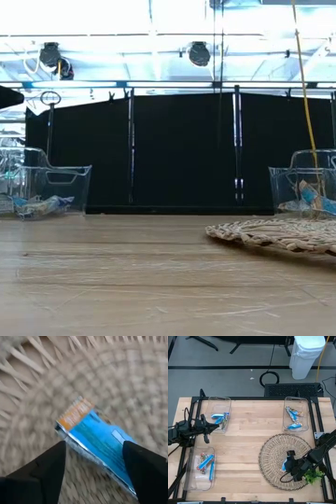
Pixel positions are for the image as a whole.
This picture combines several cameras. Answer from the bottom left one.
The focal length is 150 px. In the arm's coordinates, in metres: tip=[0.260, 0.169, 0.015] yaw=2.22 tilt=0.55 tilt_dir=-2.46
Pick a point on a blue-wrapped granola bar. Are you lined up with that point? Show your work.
Blue-wrapped granola bar: at (101, 445)
Going straight down, the gripper lands at: (95, 446)
Gap right in the picture ~ 0.004 m
Gap up in the picture ~ 0.001 m
Picture right, in the arm's axes = (cos(yaw), sin(yaw)) = (cos(2.22), sin(2.22)) = (-0.605, 0.797)
Picture up, in the arm's axes = (-sin(yaw), cos(yaw)) = (-0.797, -0.605)
Move = gap right * picture right + gap up * picture up = 0.004 * (-0.605, 0.797) + 0.001 * (-0.797, -0.605) = (-0.003, 0.003) m
Target = tip + move = (0.260, 0.169) + (-0.003, 0.003) = (0.257, 0.172) m
Length of the move = sqrt((-0.003)**2 + 0.003**2) = 0.004 m
Lined up (within 0.02 m)? 0.004 < 0.02, so yes
